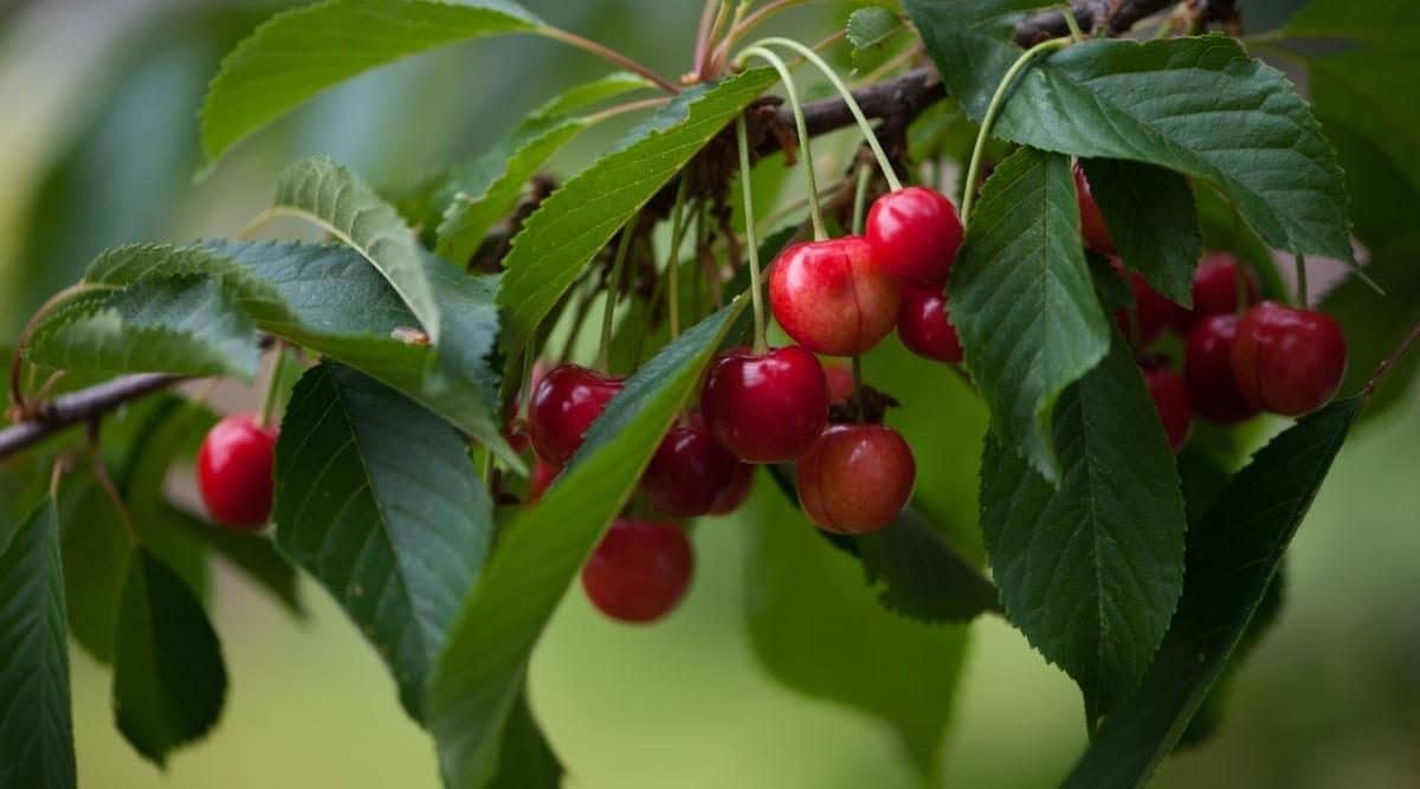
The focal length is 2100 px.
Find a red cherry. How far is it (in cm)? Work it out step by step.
Position in the image: (833, 296)
Endpoints: (774, 265), (892, 327)
Size in the image = √((892 − 774)² + (327 − 265)²) = 133 px
Actual size ≈ 2.2 cm
Distance from the camera = focal length × actual size / size in the image = 2100 × 2.2 / 133 = 34.7 cm
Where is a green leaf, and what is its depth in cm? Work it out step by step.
Position in the image: (1092, 534)
Endpoints: (1089, 718), (1115, 332)
Size in the image = √((1115 − 1089)² + (718 − 332)²) = 387 px
Actual size ≈ 6.4 cm
Distance from the camera = focal length × actual size / size in the image = 2100 × 6.4 / 387 = 34.7 cm
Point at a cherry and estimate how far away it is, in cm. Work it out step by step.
Position in the image: (766, 403)
Endpoints: (701, 405), (826, 400)
Size in the image = √((826 − 701)² + (405 − 400)²) = 125 px
Actual size ≈ 2.1 cm
Distance from the camera = focal length × actual size / size in the image = 2100 × 2.1 / 125 = 35.3 cm
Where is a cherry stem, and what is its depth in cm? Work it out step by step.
Position in the image: (748, 232)
Endpoints: (740, 115), (760, 350)
Size in the image = √((760 − 740)² + (350 − 115)²) = 236 px
Actual size ≈ 4.1 cm
Distance from the camera = focal length × actual size / size in the image = 2100 × 4.1 / 236 = 36.5 cm
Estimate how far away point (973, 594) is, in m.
0.44
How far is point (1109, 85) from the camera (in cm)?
34.6
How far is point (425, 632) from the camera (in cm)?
31.3
